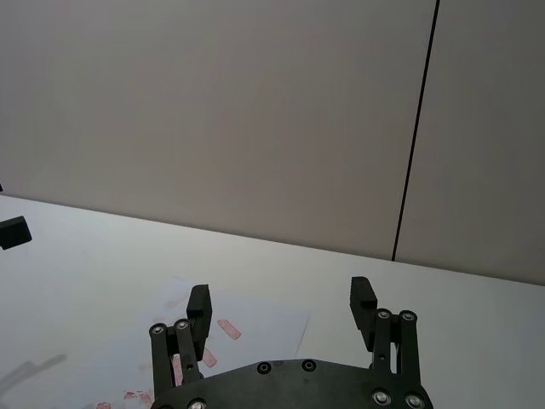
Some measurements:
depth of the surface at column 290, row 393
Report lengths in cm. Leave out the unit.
9.6
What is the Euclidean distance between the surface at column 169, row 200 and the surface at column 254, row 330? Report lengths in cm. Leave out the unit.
34.5
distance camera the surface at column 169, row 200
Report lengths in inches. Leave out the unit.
25.9
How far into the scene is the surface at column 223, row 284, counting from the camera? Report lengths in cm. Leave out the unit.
49.4
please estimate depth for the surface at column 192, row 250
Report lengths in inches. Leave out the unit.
22.6
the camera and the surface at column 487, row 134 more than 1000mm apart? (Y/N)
N
